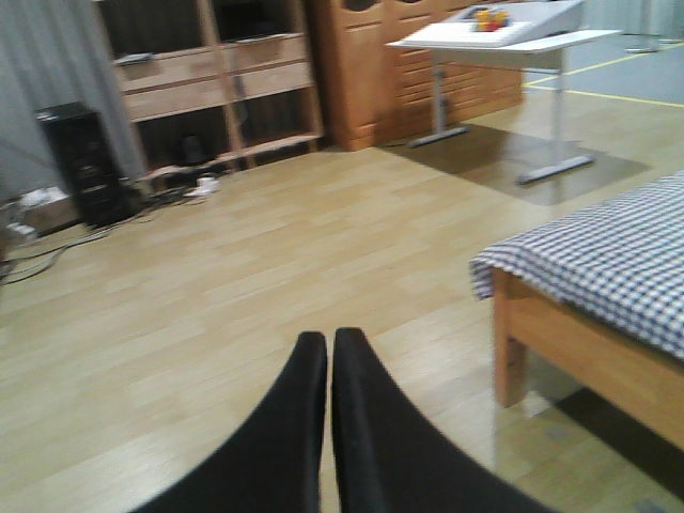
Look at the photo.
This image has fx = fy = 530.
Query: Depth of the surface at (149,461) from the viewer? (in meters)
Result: 1.18 m.
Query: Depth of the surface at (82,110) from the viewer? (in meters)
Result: 2.79 m.
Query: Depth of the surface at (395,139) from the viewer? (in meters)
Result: 3.76 m.
